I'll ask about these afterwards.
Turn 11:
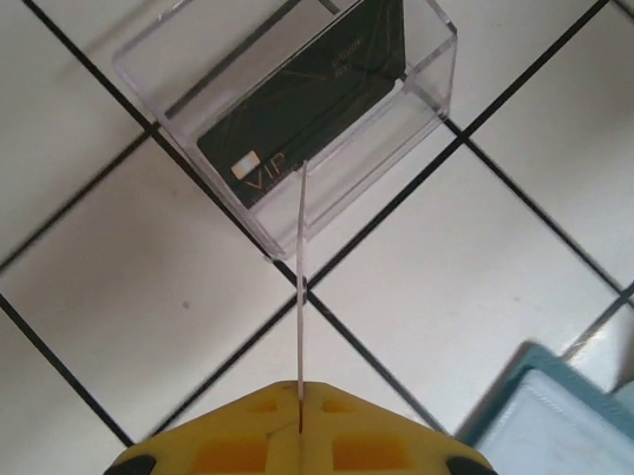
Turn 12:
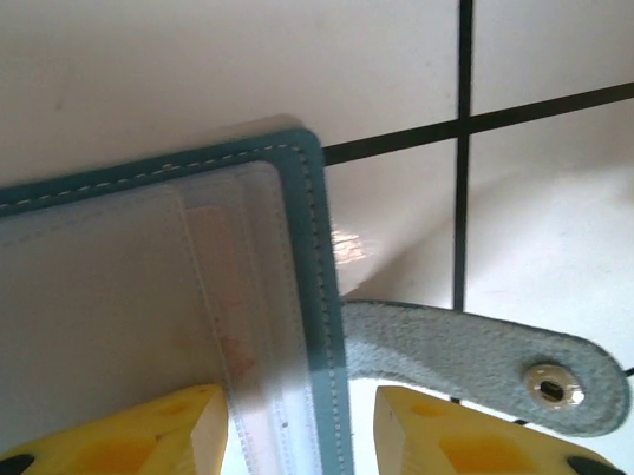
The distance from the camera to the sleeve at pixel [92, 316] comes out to 81 mm.
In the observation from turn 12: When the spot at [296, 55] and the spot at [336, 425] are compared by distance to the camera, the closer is the spot at [296, 55].
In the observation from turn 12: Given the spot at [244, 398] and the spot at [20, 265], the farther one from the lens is the spot at [244, 398].
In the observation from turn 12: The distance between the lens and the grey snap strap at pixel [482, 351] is 99 mm.
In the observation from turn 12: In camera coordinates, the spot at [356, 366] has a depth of 113 mm.
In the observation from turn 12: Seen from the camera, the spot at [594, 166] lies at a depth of 125 mm.
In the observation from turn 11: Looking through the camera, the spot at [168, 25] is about 212 mm away.
